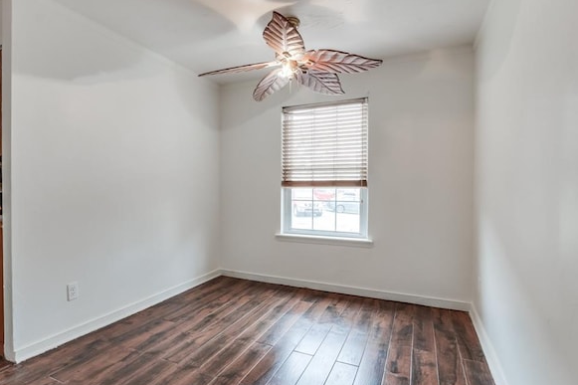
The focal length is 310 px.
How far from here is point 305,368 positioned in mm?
1993

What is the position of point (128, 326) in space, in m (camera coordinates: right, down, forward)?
(-1.34, 1.12, 2.55)

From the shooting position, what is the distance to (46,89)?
2.14 m

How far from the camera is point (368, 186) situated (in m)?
3.28

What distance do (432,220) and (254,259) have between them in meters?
2.07

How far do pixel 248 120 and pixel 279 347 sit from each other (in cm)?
261

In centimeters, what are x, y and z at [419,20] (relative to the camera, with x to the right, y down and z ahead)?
(101, -133, 244)

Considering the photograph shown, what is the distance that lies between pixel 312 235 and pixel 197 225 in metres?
1.37

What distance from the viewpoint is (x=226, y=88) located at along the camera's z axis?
395 cm

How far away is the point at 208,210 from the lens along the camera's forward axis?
12.6 ft

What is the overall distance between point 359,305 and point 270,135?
6.97ft

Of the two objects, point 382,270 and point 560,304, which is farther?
point 382,270

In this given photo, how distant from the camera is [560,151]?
1159 millimetres

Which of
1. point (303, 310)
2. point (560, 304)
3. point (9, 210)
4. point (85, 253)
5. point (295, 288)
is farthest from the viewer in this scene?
point (295, 288)

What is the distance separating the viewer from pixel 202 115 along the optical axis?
3.70m

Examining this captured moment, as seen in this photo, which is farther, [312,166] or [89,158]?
[312,166]

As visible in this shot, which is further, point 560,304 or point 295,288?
point 295,288

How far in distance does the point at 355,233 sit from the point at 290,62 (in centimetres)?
193

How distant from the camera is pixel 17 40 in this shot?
6.50 feet

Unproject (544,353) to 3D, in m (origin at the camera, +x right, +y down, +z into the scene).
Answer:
(1.02, 0.64, 1.27)

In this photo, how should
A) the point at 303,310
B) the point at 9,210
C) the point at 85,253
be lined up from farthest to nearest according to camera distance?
the point at 303,310, the point at 85,253, the point at 9,210

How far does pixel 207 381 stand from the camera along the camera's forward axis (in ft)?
6.06

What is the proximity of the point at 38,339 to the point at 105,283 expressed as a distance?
22.7 inches
